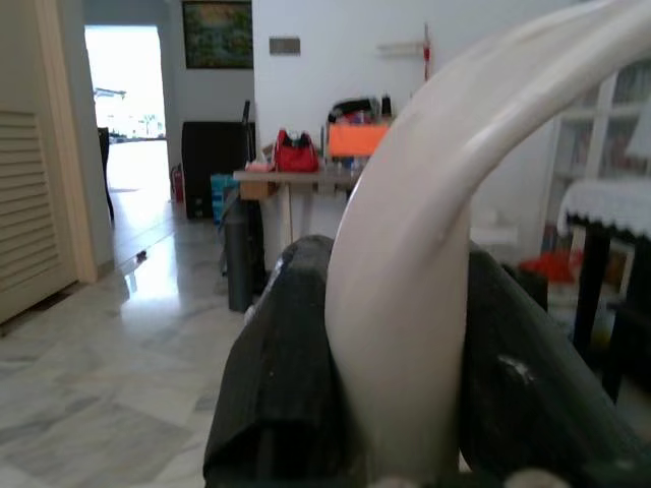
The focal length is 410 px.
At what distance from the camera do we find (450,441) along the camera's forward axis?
0.063 m

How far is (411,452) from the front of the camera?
61 millimetres

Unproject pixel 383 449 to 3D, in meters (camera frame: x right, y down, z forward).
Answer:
(0.008, 0.032, 0.061)

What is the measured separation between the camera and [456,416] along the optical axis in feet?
0.205

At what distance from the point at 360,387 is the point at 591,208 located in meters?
1.379

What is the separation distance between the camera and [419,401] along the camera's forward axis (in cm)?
5.9

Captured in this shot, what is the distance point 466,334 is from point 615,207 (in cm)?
129.7

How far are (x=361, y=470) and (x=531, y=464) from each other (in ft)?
0.090

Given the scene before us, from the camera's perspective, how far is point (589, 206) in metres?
1.207

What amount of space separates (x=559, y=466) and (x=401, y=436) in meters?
0.030

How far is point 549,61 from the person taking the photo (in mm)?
71

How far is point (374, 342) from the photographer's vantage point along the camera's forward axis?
0.189 feet

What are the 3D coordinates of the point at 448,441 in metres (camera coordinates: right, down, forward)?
(0.018, 0.031, 0.063)

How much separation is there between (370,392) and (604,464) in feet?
0.160

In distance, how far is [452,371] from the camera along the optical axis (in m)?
0.060

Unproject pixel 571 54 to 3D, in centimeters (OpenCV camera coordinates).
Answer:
(4.1, -3.1, 7.0)

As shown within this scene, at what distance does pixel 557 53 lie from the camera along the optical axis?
0.071 m
